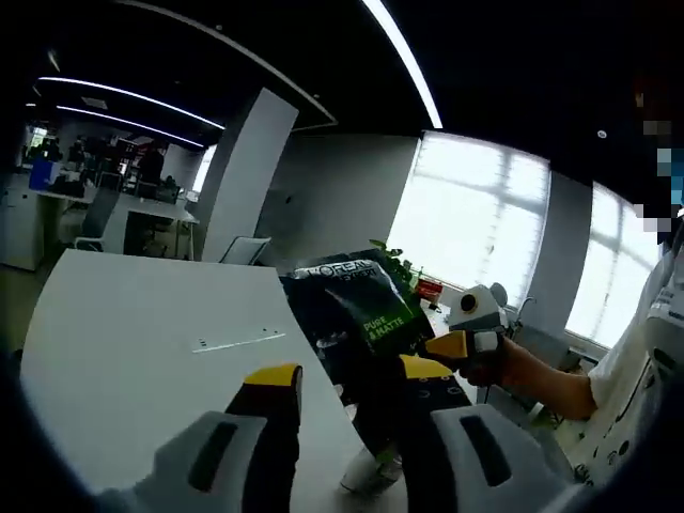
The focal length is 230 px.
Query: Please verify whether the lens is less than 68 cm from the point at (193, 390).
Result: yes
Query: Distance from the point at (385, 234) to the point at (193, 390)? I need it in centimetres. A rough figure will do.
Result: 252 cm
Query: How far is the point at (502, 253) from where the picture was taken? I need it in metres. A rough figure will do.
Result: 2.01 m
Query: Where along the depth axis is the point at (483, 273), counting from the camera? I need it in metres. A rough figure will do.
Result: 2.11 m
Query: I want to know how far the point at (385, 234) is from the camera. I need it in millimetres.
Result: 2643 mm
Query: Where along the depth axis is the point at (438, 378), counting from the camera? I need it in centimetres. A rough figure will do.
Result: 8 cm
